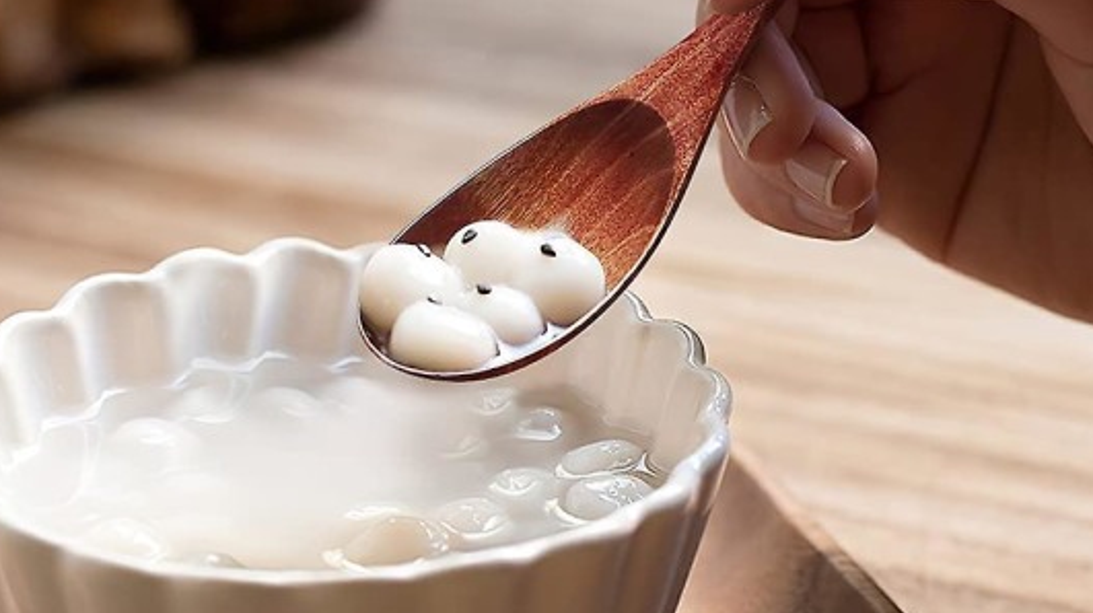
From the image, estimate how long the milky white soup really is. Reply in plain English.

The length of the milky white soup is about 9.9 cm.

Depth of the spoon handle at pixel [739, 31] from the viewer? Reply in plain English.

In camera coordinates, the spoon handle at pixel [739, 31] has a depth of 53.3 cm.

